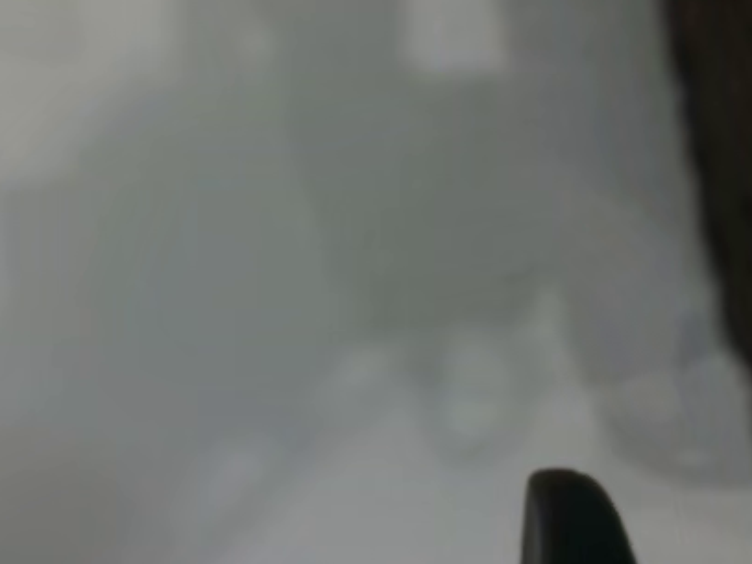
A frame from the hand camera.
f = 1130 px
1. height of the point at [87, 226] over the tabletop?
about 0.0 inches
